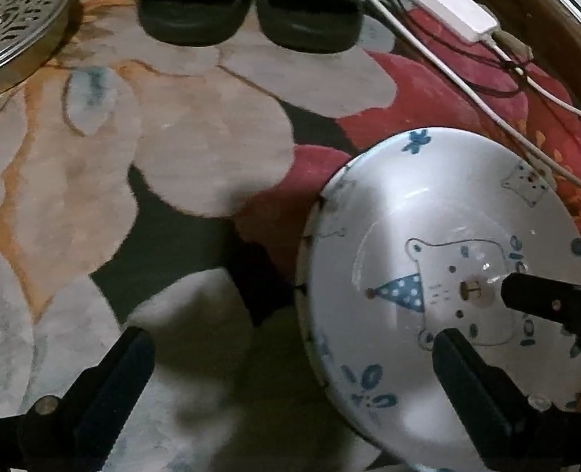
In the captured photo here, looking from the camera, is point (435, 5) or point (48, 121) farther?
point (435, 5)

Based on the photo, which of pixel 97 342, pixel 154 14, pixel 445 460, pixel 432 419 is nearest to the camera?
pixel 445 460

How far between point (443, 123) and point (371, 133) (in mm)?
77

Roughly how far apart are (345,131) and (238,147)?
78mm

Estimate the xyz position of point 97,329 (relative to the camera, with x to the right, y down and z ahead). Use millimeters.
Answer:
(-108, 52, 167)

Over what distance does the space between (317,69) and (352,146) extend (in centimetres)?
7.6

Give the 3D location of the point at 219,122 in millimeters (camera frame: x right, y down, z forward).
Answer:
(-48, -77, 224)

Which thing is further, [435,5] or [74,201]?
[435,5]

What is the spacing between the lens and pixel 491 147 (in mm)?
176

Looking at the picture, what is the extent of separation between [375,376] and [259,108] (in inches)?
7.39

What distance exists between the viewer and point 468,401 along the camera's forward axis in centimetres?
8.1

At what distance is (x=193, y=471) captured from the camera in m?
0.153

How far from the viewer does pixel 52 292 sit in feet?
0.549

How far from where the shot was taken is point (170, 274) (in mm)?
186

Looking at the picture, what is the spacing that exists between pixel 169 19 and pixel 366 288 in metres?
0.242

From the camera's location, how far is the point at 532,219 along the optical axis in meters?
0.183

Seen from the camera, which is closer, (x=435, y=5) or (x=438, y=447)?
(x=438, y=447)

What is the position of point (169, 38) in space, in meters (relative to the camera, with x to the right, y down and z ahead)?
(-0.097, -0.157, 0.232)

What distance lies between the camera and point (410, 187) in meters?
0.183

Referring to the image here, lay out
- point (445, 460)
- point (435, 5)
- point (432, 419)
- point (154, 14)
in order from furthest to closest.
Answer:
point (435, 5)
point (154, 14)
point (432, 419)
point (445, 460)

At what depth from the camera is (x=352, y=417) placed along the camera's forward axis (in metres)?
0.136

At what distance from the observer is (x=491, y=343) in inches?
6.76

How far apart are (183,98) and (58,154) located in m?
0.098
